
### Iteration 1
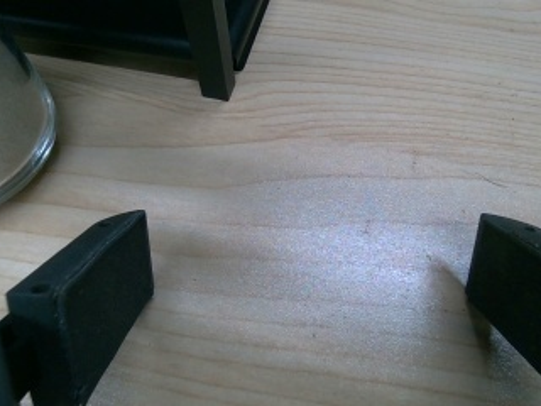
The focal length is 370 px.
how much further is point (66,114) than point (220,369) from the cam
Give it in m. 0.042
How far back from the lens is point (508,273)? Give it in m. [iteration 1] 0.081
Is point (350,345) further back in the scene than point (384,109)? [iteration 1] no

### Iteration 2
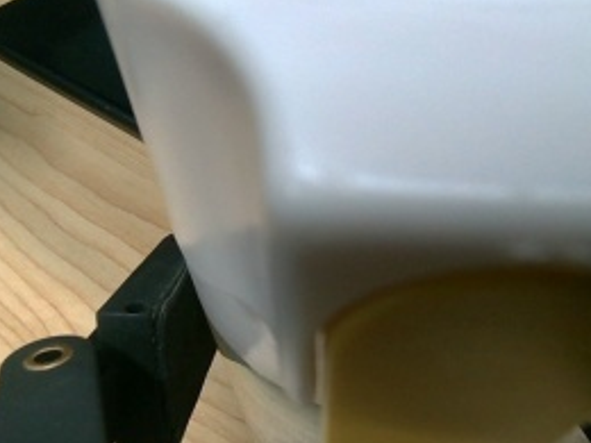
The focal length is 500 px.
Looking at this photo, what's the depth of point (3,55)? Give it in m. 0.265
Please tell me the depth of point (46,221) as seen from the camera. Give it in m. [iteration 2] 0.198
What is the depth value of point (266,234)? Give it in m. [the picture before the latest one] 0.136
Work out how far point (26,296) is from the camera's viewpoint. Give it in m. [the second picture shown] 0.176
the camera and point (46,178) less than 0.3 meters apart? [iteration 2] yes
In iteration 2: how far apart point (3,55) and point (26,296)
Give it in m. 0.155
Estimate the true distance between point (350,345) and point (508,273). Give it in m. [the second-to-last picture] 0.057
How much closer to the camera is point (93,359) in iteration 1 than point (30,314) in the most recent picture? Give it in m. 0.101
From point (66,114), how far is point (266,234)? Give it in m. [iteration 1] 0.104
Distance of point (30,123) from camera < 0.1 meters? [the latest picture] no
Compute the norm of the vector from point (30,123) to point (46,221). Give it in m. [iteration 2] 0.067
